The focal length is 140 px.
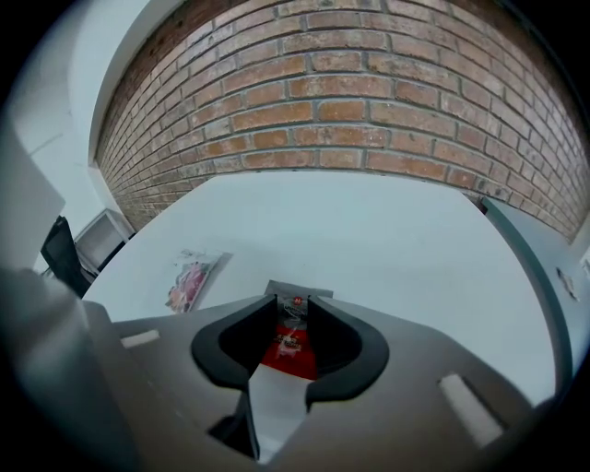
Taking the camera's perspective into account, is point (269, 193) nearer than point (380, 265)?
No

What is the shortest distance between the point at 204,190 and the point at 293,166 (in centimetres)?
26.3

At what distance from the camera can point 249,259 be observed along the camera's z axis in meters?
0.151

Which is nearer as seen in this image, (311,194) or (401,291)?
(401,291)

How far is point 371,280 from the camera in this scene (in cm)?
11.7

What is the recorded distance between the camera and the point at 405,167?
10.72 inches

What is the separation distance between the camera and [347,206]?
0.686 ft

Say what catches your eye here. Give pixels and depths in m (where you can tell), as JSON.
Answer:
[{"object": "red packet", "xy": [284, 353]}, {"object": "pink packet", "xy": [192, 279], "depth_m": 0.122}]

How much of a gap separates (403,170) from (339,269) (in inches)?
13.09

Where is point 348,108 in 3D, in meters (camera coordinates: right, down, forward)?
(0.116, -0.271, 0.231)

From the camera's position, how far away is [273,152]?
346mm

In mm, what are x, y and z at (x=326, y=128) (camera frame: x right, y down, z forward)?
(74, -242, 274)

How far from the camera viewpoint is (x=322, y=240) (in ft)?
0.531

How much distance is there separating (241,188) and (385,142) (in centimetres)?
36.0

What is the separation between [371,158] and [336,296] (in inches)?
13.05

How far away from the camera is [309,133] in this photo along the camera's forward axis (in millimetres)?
292

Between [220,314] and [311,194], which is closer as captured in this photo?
[220,314]

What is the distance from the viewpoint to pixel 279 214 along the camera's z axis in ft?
0.695
